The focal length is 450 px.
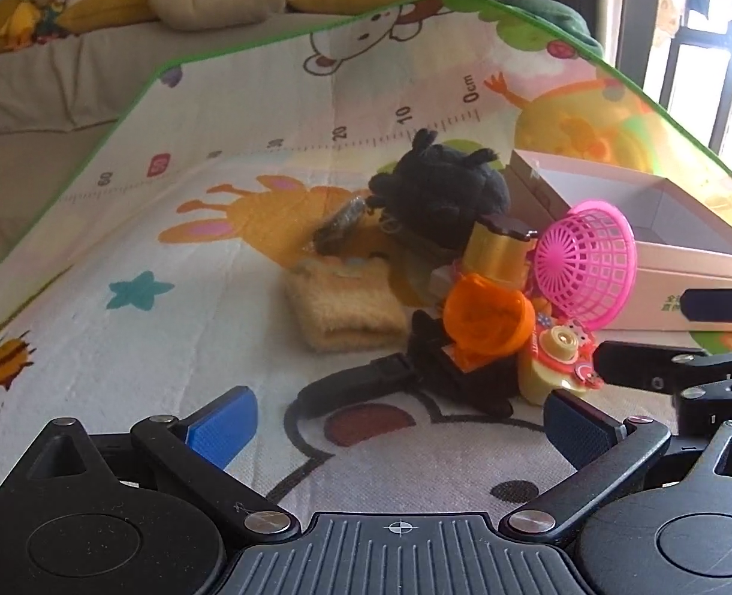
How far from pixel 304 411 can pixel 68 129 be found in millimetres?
1362

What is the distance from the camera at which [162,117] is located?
0.697m

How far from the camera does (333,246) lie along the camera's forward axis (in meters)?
0.334

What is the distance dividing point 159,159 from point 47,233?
22.6 centimetres

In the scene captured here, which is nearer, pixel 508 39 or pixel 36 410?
pixel 36 410

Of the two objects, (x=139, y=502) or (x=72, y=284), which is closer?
(x=139, y=502)

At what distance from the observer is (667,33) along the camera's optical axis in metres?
1.176

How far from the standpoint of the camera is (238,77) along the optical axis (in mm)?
710

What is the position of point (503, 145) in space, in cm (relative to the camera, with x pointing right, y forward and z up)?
(18.1, 55.3, 20.2)

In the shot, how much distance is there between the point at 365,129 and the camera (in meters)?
0.634

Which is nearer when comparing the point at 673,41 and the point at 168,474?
the point at 168,474

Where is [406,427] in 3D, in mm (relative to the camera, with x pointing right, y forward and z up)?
(19, 209, -63)

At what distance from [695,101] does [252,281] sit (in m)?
3.303

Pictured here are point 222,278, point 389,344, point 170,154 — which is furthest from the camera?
point 170,154

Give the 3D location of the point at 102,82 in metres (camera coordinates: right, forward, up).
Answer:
(-0.778, 1.030, 0.610)

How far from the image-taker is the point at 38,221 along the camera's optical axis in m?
0.594

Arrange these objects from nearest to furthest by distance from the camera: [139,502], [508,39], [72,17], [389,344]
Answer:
[139,502] → [389,344] → [508,39] → [72,17]

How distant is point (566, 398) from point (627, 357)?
5.2 centimetres

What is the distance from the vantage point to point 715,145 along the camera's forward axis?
2.077 metres

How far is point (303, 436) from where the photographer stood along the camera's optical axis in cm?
19.9

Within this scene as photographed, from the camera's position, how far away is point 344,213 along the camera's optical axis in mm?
350

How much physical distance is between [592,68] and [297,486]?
0.629m

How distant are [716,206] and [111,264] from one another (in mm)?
661
